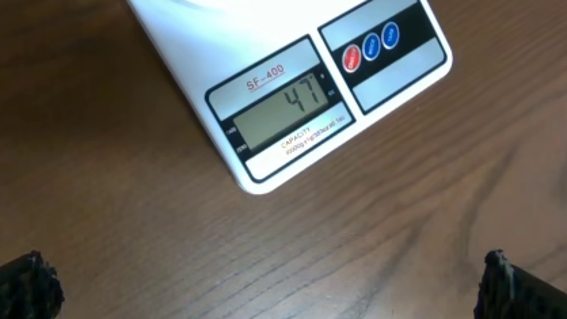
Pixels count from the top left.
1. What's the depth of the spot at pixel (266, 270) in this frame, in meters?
0.237 meters
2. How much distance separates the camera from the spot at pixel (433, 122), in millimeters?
275 millimeters
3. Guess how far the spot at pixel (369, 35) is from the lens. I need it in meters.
0.250 meters
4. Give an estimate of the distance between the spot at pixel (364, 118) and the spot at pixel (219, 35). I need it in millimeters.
92 millimeters
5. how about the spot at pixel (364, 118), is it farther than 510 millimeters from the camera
nope
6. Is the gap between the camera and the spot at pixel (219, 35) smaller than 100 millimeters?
nope
